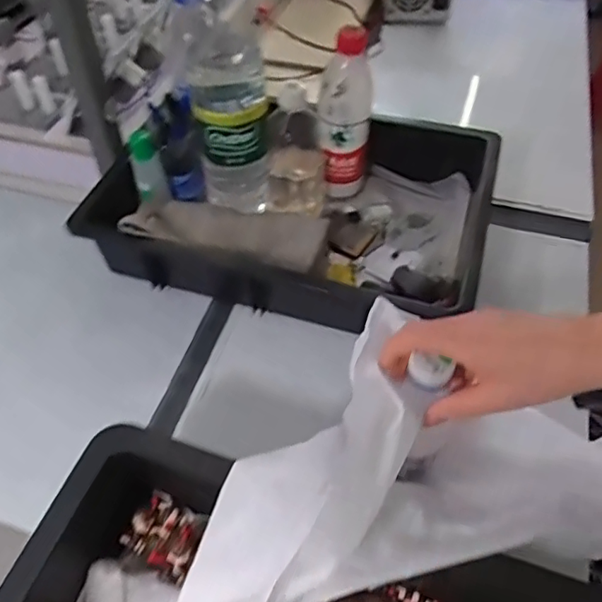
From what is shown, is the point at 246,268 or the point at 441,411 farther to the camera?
the point at 246,268

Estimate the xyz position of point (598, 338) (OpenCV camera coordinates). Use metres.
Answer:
(0.192, 0.024, 0.364)

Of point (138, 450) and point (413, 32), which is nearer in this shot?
point (138, 450)

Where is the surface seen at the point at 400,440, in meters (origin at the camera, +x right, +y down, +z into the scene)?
(0.066, 0.093, 0.376)

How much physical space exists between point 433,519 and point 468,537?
1.01 inches

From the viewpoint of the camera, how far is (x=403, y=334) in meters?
0.403

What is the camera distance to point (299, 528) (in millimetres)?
360

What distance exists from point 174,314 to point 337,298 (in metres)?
0.211

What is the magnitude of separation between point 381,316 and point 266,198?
1.114 feet

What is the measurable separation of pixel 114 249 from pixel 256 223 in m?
0.167

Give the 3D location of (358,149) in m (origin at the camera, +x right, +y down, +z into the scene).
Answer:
(0.074, -0.194, 0.722)

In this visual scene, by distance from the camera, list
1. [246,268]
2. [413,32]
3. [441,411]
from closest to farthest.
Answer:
[441,411] < [246,268] < [413,32]

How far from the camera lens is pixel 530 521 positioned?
374mm

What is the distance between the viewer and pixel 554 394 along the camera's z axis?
37.9cm

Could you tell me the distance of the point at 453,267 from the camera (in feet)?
2.260

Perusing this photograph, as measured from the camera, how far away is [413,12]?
4.275 feet

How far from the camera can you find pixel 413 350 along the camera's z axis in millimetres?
402

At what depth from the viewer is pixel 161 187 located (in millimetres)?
702

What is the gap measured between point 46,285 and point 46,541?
15.14 inches

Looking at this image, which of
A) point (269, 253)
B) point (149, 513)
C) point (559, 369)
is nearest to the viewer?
point (559, 369)

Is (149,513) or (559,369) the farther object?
(149,513)

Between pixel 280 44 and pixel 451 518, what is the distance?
1064 millimetres

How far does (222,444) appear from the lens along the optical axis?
61.2cm
